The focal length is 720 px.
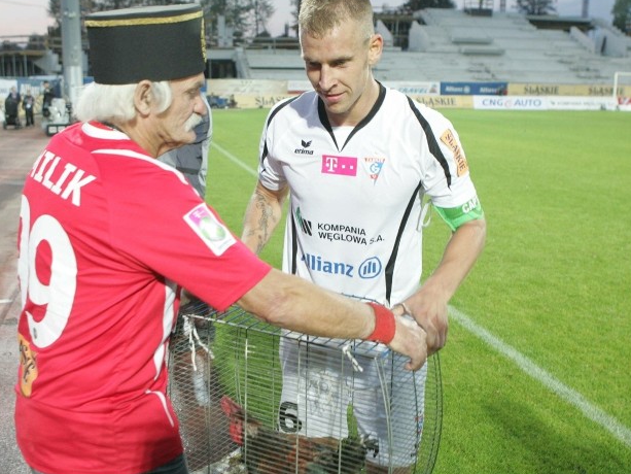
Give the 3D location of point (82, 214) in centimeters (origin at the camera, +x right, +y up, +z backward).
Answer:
(-58, 6, -177)

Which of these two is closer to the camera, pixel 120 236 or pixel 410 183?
pixel 120 236

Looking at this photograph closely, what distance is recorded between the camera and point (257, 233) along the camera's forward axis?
134 inches

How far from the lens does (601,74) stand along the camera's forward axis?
67.9m

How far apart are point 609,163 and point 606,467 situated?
1638cm

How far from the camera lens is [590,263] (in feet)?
30.2

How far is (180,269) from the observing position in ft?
5.81

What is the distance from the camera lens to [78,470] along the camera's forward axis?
190 cm

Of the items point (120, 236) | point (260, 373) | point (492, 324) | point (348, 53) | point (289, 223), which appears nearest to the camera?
point (120, 236)

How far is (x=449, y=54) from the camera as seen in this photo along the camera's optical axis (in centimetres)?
7040

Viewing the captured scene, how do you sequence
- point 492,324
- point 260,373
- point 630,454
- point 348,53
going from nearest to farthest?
point 260,373
point 348,53
point 630,454
point 492,324

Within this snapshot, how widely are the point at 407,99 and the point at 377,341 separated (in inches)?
56.7

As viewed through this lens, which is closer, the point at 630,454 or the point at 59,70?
the point at 630,454

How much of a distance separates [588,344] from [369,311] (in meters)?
4.94

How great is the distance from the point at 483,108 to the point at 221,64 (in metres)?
32.7

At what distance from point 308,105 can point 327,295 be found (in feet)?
5.08

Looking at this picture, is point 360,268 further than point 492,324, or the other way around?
point 492,324

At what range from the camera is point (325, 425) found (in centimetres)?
235

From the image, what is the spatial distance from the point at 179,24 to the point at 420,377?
144 centimetres

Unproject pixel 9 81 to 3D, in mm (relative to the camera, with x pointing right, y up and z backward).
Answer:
(-17589, 8914, -40599)

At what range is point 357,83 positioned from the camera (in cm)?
293

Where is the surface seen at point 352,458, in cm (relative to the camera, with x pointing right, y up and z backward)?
(12, -70, -228)

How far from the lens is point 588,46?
77.9m
